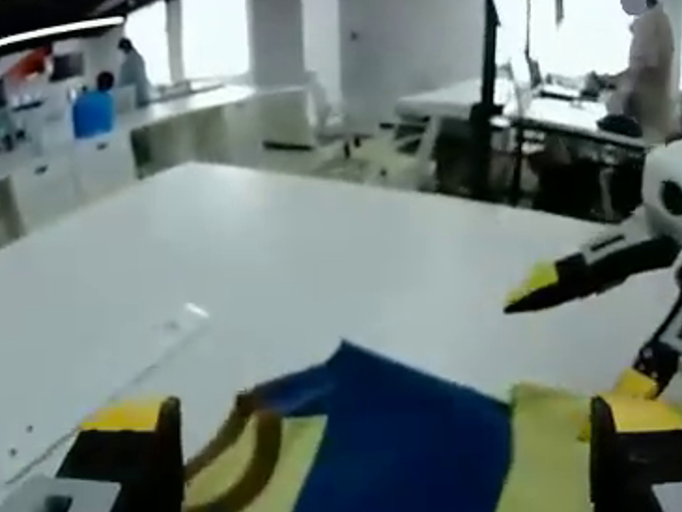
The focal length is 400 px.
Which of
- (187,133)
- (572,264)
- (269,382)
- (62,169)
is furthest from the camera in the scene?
(187,133)

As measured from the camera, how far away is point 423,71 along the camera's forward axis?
12.998ft

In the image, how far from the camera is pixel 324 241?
55.2 centimetres

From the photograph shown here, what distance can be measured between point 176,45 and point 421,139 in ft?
14.992

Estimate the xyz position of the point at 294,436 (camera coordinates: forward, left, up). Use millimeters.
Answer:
(271, 37, -133)

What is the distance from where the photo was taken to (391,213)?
24.65 inches

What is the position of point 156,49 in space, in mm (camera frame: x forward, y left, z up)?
(4986, 2920, 3067)

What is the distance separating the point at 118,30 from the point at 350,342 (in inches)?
265.65

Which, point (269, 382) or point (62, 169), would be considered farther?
point (62, 169)

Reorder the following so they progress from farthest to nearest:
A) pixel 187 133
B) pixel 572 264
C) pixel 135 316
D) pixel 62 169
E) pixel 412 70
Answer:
pixel 412 70 → pixel 187 133 → pixel 62 169 → pixel 135 316 → pixel 572 264

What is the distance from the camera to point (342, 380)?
0.321 meters

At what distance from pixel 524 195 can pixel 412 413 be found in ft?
6.198

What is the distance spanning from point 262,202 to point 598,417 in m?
0.666

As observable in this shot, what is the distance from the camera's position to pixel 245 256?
1.732 ft

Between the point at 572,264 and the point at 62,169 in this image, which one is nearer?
the point at 572,264

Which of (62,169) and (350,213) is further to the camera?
(62,169)

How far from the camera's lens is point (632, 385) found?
0.564 feet

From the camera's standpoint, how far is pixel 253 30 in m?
3.741

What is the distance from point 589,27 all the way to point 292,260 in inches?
163.47

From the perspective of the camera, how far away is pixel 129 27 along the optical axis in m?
5.066

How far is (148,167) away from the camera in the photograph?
269.3cm

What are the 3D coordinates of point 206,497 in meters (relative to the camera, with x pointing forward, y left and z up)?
(0.224, 0.096, -0.165)

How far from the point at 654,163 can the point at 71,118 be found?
2.506m
